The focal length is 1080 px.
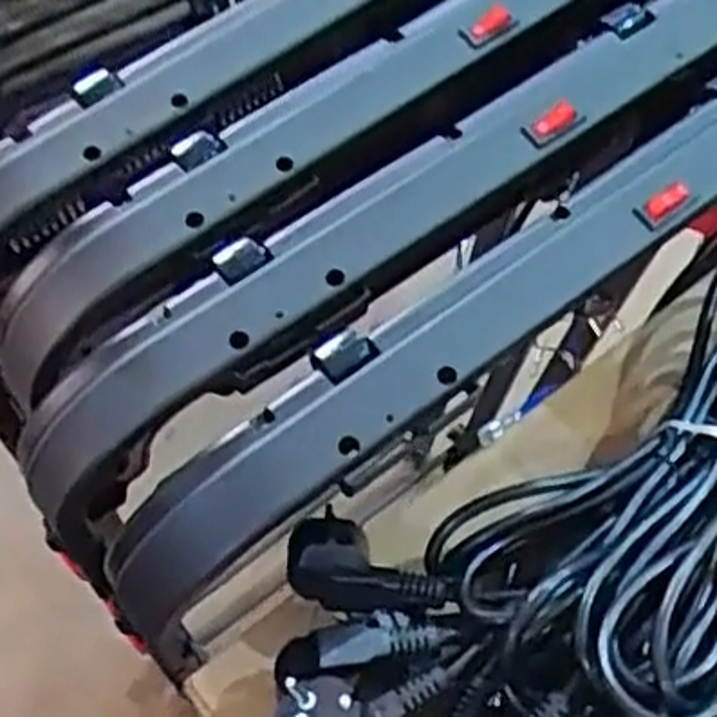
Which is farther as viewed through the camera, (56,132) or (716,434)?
(56,132)

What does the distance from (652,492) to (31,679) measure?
1.169 meters

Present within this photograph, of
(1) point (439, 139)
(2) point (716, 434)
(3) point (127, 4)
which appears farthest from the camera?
(3) point (127, 4)

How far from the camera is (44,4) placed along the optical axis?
7.448ft

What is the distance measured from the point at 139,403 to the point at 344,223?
0.120m

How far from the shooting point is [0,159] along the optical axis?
1.778ft

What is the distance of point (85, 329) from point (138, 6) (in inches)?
72.43

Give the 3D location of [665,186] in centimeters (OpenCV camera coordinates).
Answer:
(13.5, -7.5, 46.8)

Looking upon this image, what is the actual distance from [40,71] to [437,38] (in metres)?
1.867

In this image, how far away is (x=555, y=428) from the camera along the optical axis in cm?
53.7

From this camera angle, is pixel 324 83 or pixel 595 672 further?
pixel 324 83

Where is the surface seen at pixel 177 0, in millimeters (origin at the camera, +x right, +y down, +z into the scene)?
(-348, -691, 2107)

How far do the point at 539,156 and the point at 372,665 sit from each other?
241mm

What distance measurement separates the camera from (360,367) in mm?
435

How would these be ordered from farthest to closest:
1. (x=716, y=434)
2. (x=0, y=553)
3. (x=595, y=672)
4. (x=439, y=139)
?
(x=0, y=553)
(x=439, y=139)
(x=716, y=434)
(x=595, y=672)

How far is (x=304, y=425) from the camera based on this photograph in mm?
426

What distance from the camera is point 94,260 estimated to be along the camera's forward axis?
19.92 inches

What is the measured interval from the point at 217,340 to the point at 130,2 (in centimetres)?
193.3

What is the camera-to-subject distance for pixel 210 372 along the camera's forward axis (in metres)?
0.449

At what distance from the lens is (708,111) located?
497mm

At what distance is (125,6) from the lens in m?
2.216

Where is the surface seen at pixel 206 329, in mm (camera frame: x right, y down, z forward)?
(-64, -12, 454)

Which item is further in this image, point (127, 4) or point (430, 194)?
point (127, 4)
